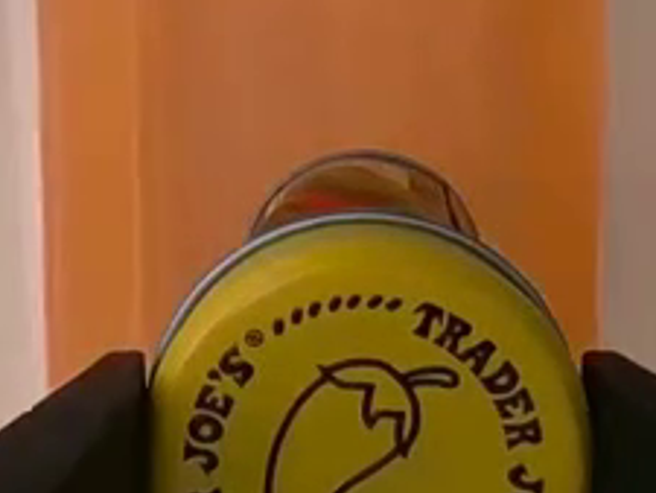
**nearer the camera? the spot at x=540, y=336 or the spot at x=494, y=141**
It looks like the spot at x=540, y=336 is nearer.

**How far do you reckon the yellow-lidded jar near x=368, y=476 is from the spot at x=263, y=307? Answer n/a if you can't see it.**
Close to 2.1 cm.

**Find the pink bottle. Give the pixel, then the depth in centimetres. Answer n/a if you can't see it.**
n/a

**Determine the additional camera distance of the spot at x=228, y=13 over the spot at x=231, y=479.**
Roughly 17.4 cm.

**Does this frame include the orange tray?**
Yes

